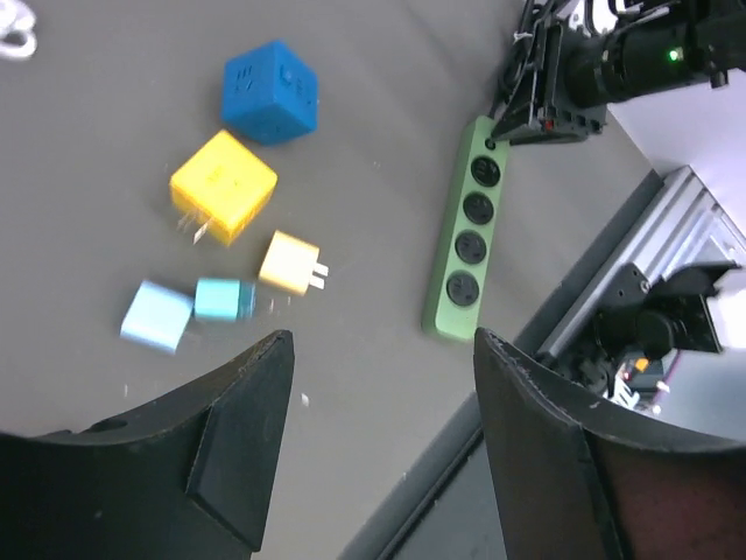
What does the blue plastic plug near (271,88) measure across? I need it in mm.
82
At what distance from the camera does the blue plastic plug near (271,88) appear? I need it in mm.
363
